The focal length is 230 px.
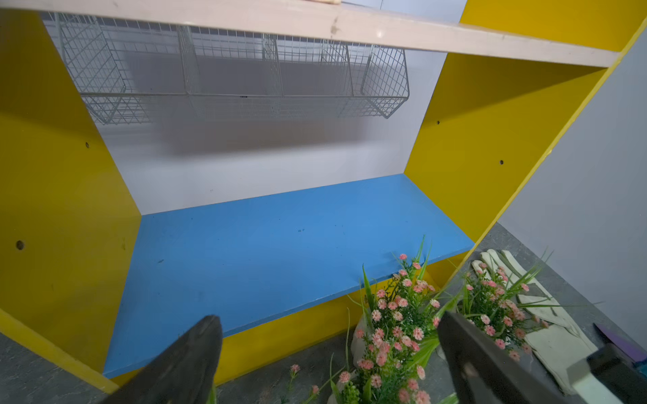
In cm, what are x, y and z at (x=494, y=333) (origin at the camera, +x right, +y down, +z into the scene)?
(21.3, 15.4, 28.2)

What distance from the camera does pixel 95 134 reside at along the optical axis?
26.1 cm

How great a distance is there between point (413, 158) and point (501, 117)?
0.174m

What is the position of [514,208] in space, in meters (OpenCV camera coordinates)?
(0.526, 0.018, 0.619)

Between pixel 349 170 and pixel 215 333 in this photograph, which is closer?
pixel 215 333

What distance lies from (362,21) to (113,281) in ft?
1.078

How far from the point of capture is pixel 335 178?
68.1 cm

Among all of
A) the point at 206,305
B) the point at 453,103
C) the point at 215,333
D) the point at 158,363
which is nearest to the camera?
the point at 158,363

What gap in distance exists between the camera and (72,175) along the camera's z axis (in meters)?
0.214

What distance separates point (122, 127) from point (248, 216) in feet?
0.970

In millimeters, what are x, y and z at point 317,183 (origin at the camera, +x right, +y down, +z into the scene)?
(-15, -50, 670)

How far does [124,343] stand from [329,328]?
27.2cm

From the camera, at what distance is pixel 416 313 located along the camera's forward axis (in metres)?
0.261

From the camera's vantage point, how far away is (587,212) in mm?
486

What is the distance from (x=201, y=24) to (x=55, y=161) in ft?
0.690

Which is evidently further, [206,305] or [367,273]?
[367,273]

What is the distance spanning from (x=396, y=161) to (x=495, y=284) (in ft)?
1.602

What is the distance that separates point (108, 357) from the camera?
8.71 inches

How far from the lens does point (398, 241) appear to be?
362mm

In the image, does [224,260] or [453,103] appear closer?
[224,260]

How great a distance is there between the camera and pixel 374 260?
0.331 meters

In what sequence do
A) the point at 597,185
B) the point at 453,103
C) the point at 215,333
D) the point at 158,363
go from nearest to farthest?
the point at 158,363 < the point at 215,333 < the point at 453,103 < the point at 597,185

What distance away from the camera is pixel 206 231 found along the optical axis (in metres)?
0.340
